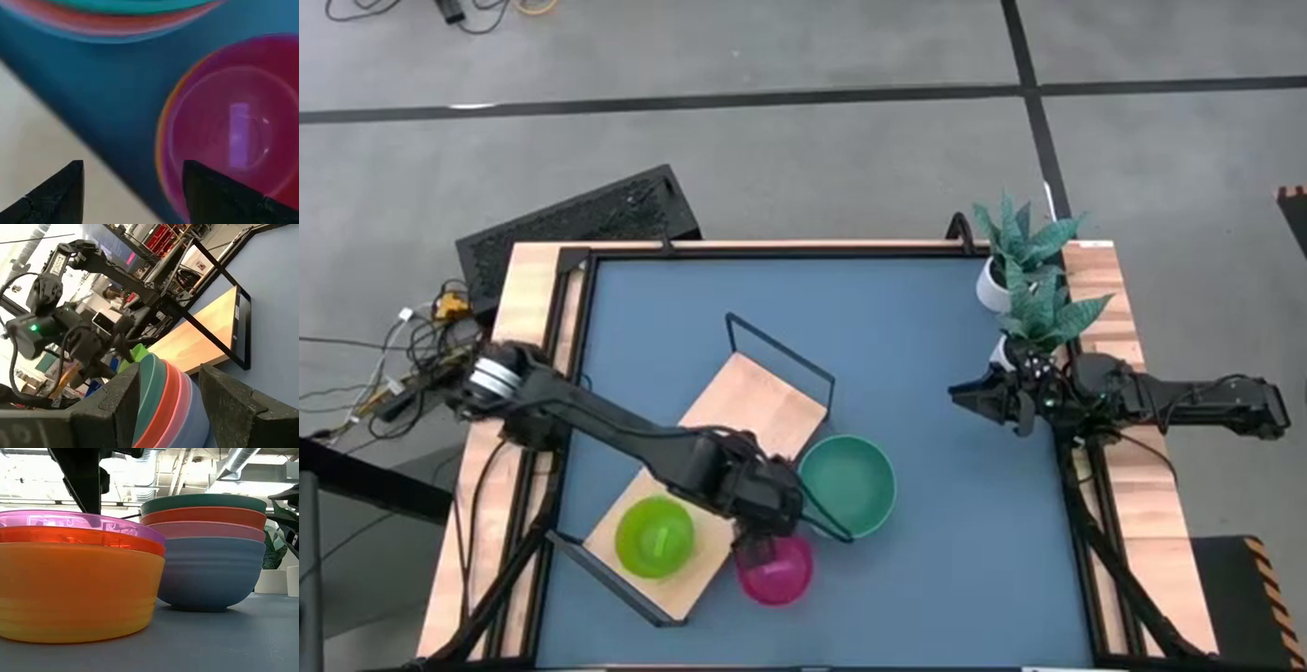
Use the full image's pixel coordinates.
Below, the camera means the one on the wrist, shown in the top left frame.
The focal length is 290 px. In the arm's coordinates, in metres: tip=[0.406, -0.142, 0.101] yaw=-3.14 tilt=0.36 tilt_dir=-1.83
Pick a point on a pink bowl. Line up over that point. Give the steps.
Pink bowl: at (267, 129)
Going straight down, the gripper lands at: (109, 151)
Gap right in the image ≈ 0.097 m
Gap up in the image ≈ 0.015 m
Image right, in the arm's axes = (cos(yaw), sin(yaw)) = (cos(-3.14), sin(-3.14)) = (-1.000, -0.002)
Image up, in the arm's axes = (-sin(yaw), cos(yaw)) = (0.002, -1.000)
Move = gap right * image right + gap up * image up = 0.097 * (-1.000, -0.002) + 0.015 * (0.002, -1.000) = (-0.097, -0.015) m
Target = tip + move = (0.406, -0.142) + (-0.097, -0.015) = (0.309, -0.157) m
Length of the move = sqrt((-0.097)^2 + (-0.015)^2) = 0.098 m
Already lined up (within 0.02 m)? 0.098 >= 0.02, so no
